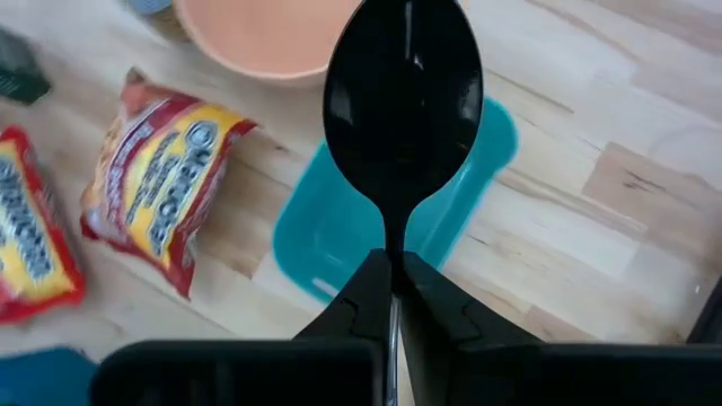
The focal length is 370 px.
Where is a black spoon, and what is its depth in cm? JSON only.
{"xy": [404, 88], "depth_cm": 9.3}
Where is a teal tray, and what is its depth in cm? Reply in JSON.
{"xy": [329, 226], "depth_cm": 28.0}
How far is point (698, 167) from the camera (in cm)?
25.9
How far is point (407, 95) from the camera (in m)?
0.093
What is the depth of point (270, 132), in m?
0.291
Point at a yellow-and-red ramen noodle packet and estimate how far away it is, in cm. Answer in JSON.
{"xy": [174, 133], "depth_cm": 24.5}
